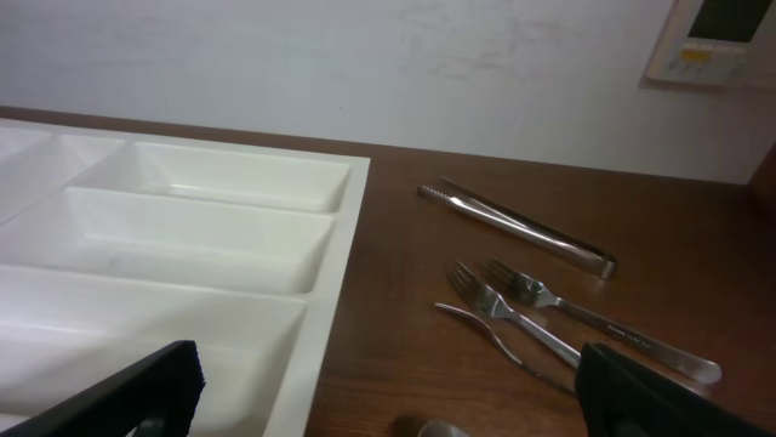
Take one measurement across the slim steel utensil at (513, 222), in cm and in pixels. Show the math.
Real size: about 19.3 cm
Endpoints: (450, 194), (615, 269)
Size in the image = sqrt((615 - 450)^2 + (269 - 194)^2) = 181 px
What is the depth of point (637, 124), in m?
0.576
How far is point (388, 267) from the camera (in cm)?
36.8
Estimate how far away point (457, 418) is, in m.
0.249
